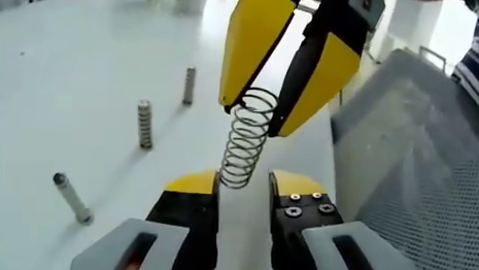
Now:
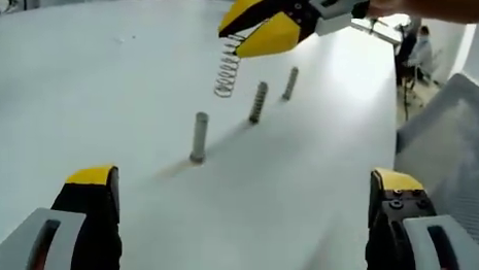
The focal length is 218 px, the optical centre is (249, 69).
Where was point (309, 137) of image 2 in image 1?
[220, 155]
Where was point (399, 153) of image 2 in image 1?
[337, 143]
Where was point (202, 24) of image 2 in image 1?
[98, 20]
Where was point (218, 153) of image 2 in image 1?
[108, 203]
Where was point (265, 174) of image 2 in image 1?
hidden
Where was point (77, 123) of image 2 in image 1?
out of view
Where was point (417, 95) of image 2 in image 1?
hidden
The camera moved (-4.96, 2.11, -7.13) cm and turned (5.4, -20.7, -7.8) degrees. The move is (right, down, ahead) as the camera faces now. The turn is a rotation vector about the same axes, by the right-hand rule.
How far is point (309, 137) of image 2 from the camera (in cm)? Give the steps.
In image 1: (220, 155)
Lens distortion: too large to triangulate
Depth by eye ≈ 28.5 cm
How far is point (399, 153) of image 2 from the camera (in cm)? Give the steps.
In image 1: (337, 143)
Lens distortion: too large to triangulate
Depth by eye ≈ 31.2 cm
